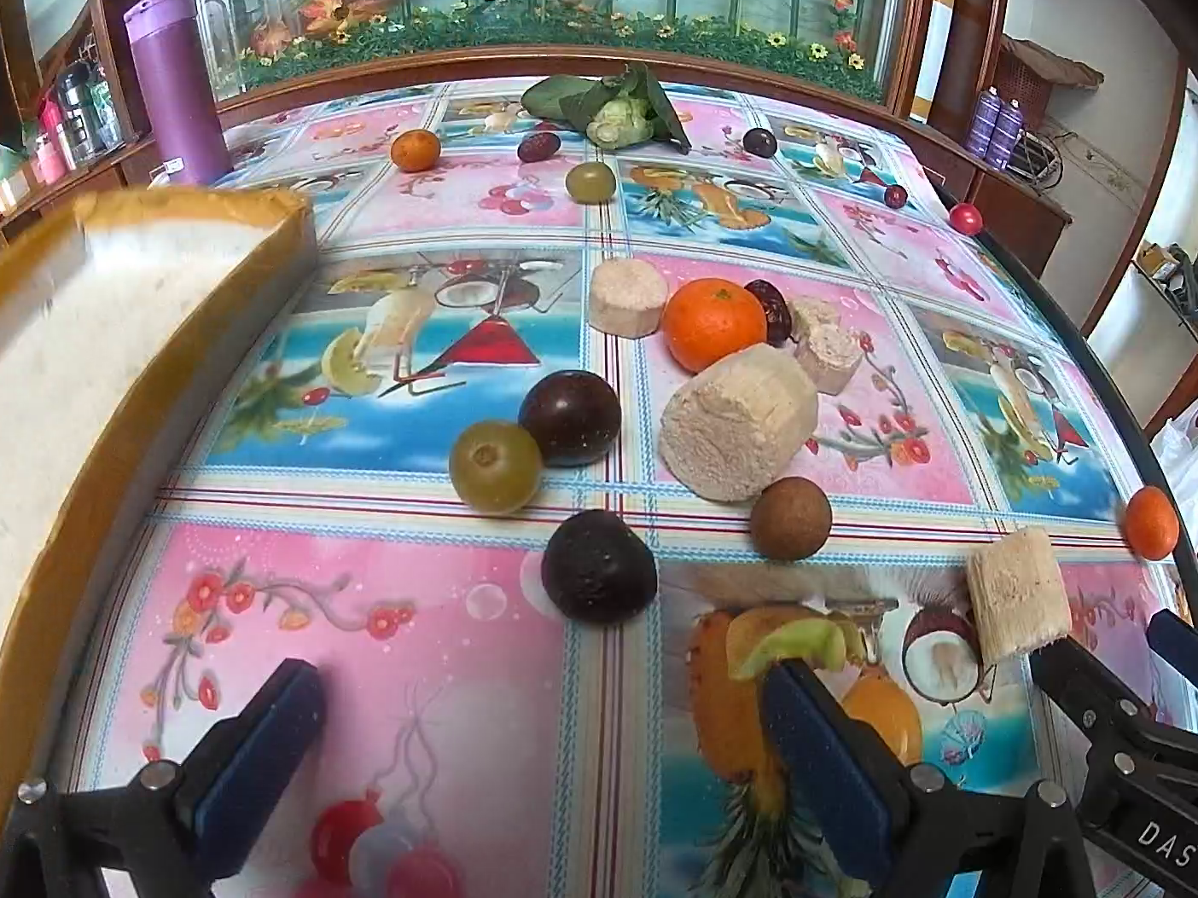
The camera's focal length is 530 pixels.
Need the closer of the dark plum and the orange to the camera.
the dark plum
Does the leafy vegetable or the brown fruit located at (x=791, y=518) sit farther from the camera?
the leafy vegetable
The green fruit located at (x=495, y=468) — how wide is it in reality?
~2.3cm
